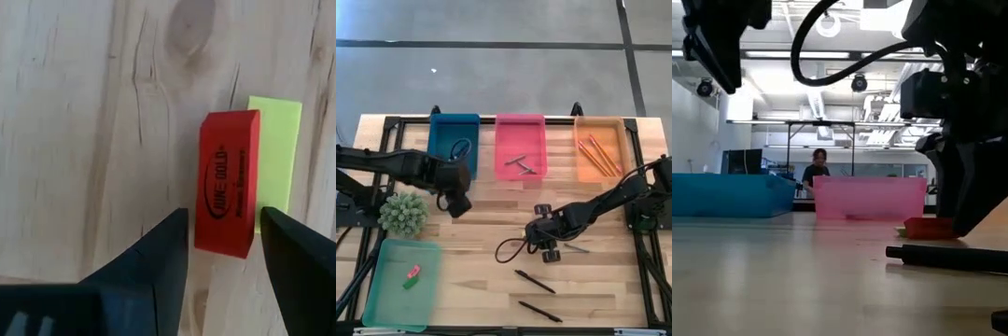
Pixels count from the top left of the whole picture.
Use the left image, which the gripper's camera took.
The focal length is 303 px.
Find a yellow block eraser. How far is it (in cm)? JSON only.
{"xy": [278, 159], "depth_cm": 10.6}
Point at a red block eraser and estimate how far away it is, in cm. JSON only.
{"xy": [229, 195], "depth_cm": 9.7}
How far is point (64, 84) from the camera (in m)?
0.103
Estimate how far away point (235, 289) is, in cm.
10.8
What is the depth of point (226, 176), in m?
0.097
